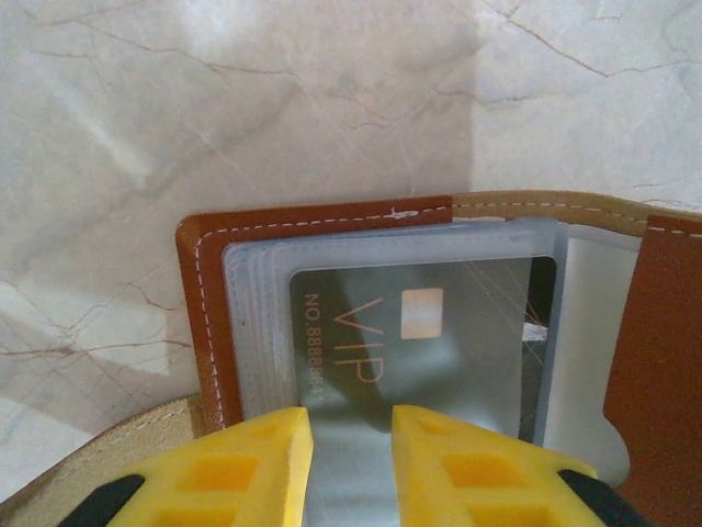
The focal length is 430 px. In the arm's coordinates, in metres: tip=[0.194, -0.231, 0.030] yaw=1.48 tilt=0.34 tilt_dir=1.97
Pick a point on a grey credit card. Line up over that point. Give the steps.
Grey credit card: pixel (430, 335)
Spot straight below the gripper: (346, 424)
Gap right in the picture: about 0.017 m
Gap up in the picture: about 0.021 m
Picture right, in the arm's axes = (cos(yaw), sin(yaw)) = (cos(1.48), sin(1.48)) = (0.091, 0.996)
Picture up, in the arm's axes = (-sin(yaw), cos(yaw)) = (-0.996, 0.091)
Move = gap right * picture right + gap up * picture up = 0.017 * (0.091, 0.996) + 0.021 * (-0.996, 0.091) = (-0.019, 0.019) m
Goal = tip + move = (0.194, -0.231) + (-0.019, 0.019) = (0.175, -0.212) m
Distance to move = sqrt((-0.019)^2 + 0.019^2) = 0.027 m
Already lined up (within 0.02 m)? 0.027 >= 0.02, so no
